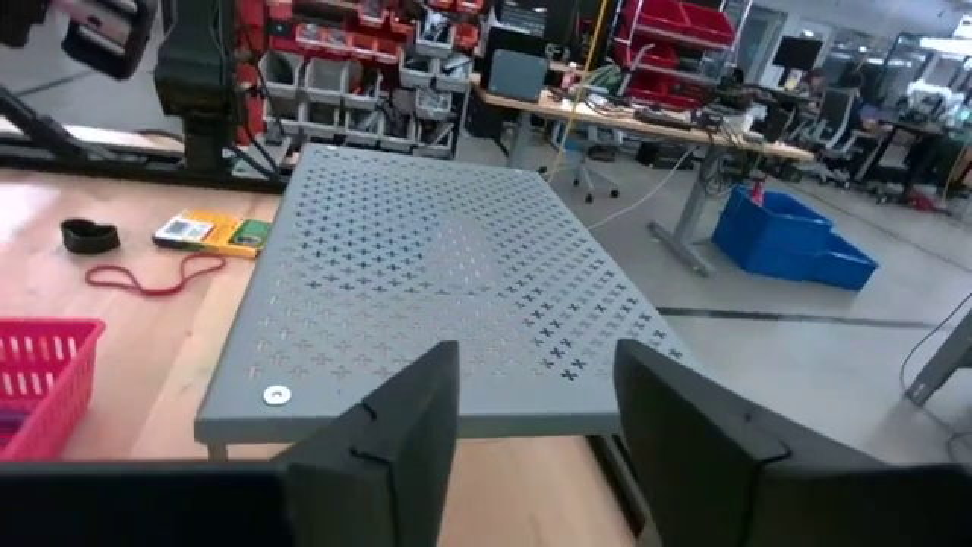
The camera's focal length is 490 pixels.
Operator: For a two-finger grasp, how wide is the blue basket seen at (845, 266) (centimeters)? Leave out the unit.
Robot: 27.9
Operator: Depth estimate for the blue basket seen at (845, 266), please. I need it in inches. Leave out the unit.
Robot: 121.0
